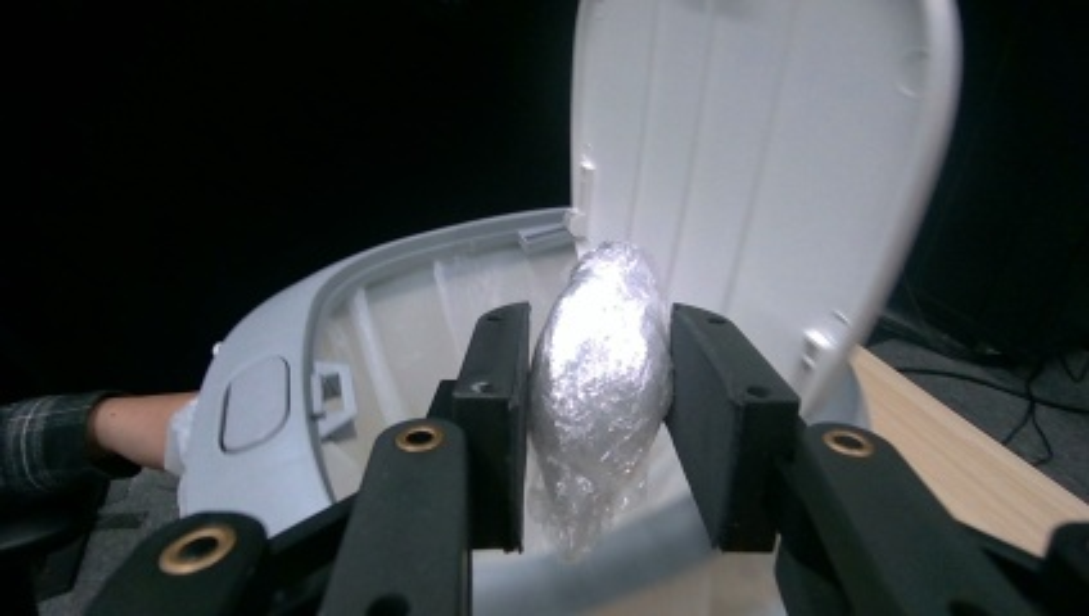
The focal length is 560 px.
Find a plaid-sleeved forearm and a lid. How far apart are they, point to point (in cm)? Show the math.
Plaid-sleeved forearm: at (42, 422), depth ≈ 37.9 cm
Lid: at (761, 109), depth ≈ 15.2 cm
Gap across the image ≈ 42.4 cm
Depth gap = 37.9 − 15.2 = 22.7 cm
Distance = √(gap across the image² + depth gap²) = √(42.4² + 22.7²) = 48.1 cm
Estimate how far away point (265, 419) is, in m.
0.17
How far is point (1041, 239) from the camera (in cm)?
126.6
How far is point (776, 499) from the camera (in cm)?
7.3
